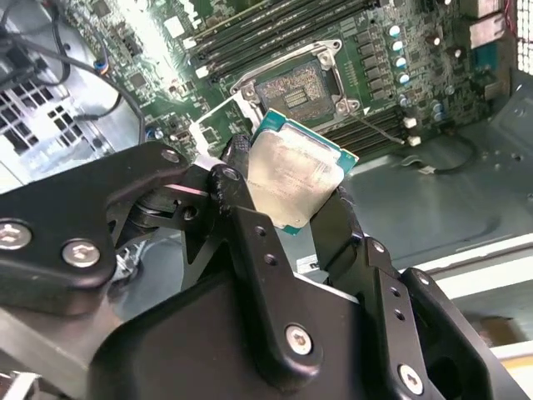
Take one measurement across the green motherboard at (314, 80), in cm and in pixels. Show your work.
True size ≈ 31.4 cm
Edge pixels: (116, 80), (475, 80)
Size in the image = 475 − 116 = 359 px
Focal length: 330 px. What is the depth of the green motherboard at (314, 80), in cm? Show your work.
Depth = focal length × true size / size in the image = 330 × 31.4 / 359 = 28.9 cm
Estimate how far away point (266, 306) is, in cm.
6.5
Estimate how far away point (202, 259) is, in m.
0.098
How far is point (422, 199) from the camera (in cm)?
27.0
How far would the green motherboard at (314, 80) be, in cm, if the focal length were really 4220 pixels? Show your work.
Depth = focal length × true size / size in the image = 4220 × 31.4 / 359 = 369.1 cm
